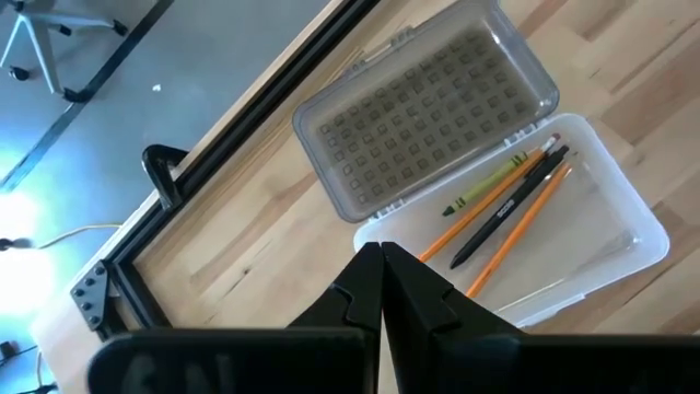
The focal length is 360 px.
Is the spot at 60,216 further back in the scene than the yellow-green crayon? (yes/no)
Yes.
Give the pixel coordinates of the supply box.
613,257
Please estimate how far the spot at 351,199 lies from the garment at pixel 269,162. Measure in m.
Not visible.
